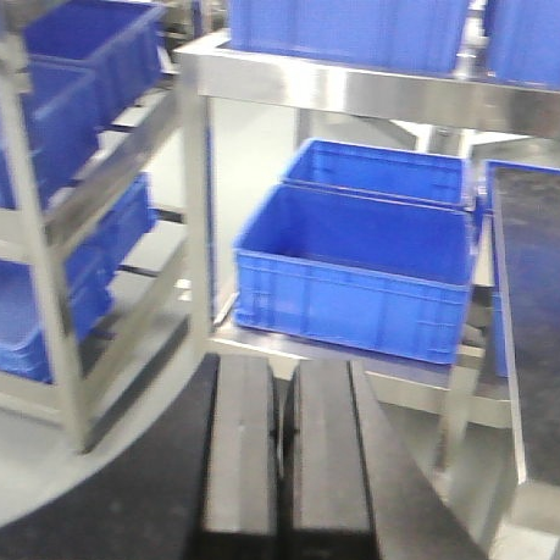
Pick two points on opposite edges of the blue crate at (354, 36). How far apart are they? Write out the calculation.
True size ≈ 30.3 cm
Endpoints: (232, 36), (460, 36)
Size in pixels = 460 − 232 = 228 px
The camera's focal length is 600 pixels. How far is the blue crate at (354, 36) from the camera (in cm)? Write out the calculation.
Distance from the camera = focal length × true size ÷ size in pixels = 600 × 30.3 ÷ 228 = 79.7 cm
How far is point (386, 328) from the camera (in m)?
1.016
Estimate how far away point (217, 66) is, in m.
0.827
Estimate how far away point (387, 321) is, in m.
1.008
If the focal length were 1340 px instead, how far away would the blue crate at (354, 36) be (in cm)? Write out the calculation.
Distance from the camera = focal length × true size ÷ size in pixels = 1340 × 30.3 ÷ 228 = 178.1 cm
